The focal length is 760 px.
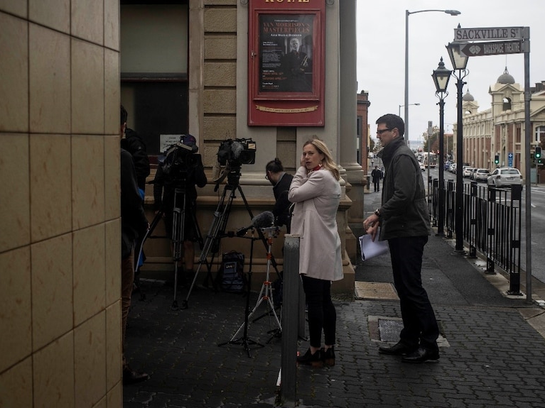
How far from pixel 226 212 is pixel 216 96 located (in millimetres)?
1589

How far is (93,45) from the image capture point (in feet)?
11.6

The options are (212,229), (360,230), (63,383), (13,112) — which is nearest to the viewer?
(13,112)

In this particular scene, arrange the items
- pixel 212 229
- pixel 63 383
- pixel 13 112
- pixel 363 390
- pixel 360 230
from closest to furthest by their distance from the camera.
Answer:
1. pixel 13 112
2. pixel 63 383
3. pixel 363 390
4. pixel 212 229
5. pixel 360 230

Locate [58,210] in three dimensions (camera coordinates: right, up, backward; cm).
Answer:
(-88, -3, -313)

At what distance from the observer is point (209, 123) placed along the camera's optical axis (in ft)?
32.8

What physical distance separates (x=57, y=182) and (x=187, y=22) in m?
7.49

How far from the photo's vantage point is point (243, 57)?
9909mm

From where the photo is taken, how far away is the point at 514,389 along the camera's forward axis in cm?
585

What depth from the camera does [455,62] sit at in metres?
16.5

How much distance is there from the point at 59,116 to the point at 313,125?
272 inches

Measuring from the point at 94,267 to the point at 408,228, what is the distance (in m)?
3.66

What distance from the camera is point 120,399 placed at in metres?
4.11

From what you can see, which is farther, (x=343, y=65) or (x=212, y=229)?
(x=343, y=65)

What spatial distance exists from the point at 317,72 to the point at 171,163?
235cm

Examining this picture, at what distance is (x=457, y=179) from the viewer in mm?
15473

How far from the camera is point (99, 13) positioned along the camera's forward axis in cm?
364

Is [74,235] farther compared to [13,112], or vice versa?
[74,235]

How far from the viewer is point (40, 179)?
9.67ft

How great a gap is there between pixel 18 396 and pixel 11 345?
0.21 meters

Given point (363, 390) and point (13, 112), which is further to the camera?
point (363, 390)

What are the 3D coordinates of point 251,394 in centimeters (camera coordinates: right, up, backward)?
(-15, -138, -554)

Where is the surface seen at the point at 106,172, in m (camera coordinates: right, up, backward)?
(-0.82, 0.16, -3.74)
